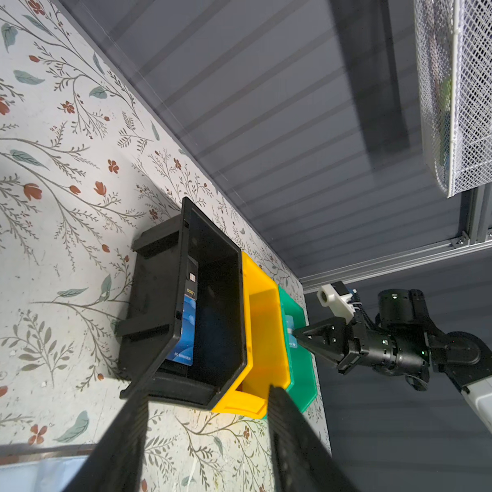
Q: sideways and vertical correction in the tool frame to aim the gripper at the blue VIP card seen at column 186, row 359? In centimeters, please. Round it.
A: 2 centimeters to the left; 15 centimeters down
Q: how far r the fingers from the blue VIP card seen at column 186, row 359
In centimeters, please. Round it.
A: 22 centimeters
